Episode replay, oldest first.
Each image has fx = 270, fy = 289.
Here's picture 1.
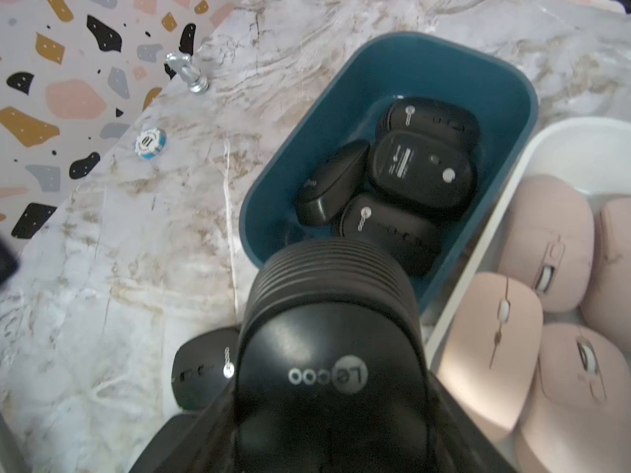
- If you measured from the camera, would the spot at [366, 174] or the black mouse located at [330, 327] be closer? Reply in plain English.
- The black mouse located at [330, 327] is closest.
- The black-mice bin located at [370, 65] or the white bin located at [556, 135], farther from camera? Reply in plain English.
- It's the black-mice bin.
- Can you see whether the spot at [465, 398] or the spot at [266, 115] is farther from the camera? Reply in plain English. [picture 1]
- The spot at [266, 115].
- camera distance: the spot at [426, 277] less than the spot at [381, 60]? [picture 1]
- yes
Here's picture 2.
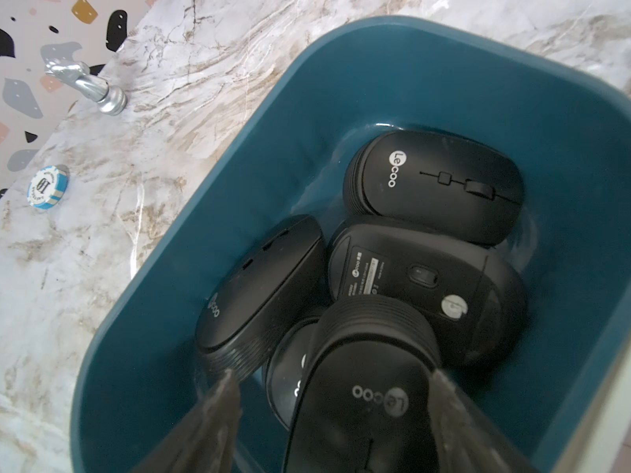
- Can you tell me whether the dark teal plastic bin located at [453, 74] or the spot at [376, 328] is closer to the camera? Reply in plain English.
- the spot at [376, 328]
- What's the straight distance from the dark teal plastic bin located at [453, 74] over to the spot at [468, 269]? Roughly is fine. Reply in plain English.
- Approximately 0.09 m.
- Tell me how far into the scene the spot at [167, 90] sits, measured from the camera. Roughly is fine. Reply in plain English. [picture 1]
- Roughly 0.40 m.
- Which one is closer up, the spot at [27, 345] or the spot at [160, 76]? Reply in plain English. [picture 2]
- Looks like the spot at [27, 345].
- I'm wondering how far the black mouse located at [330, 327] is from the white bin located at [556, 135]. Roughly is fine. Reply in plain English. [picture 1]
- Best guess: 0.23 m.
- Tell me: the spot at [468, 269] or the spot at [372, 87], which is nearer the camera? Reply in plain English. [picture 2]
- The spot at [468, 269] is closer to the camera.
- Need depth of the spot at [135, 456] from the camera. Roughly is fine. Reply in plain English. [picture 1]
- Depth: 0.25 m.
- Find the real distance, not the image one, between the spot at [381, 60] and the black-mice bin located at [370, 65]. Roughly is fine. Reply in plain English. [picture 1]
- About 0.01 m apart.
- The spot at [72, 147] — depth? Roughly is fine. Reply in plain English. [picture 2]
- The camera is 0.29 m from the spot at [72, 147].
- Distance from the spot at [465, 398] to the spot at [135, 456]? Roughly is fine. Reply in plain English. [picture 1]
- About 0.29 m apart.
